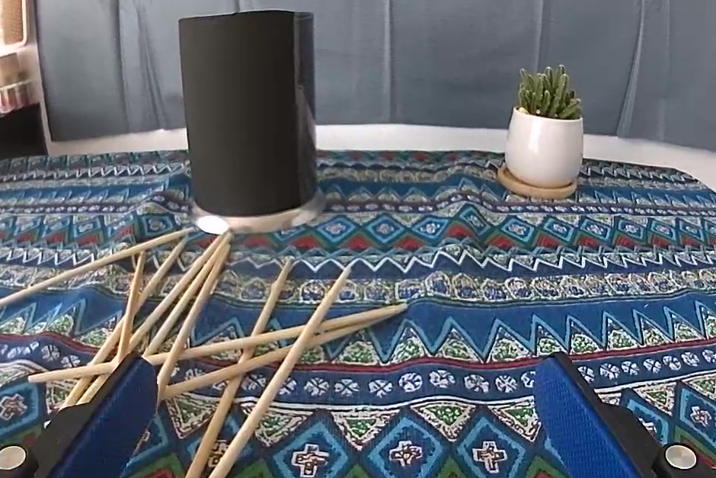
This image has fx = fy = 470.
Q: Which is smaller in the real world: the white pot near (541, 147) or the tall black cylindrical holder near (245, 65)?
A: The white pot
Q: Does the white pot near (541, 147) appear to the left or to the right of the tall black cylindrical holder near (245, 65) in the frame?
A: Right
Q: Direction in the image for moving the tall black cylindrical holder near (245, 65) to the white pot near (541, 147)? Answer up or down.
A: Down
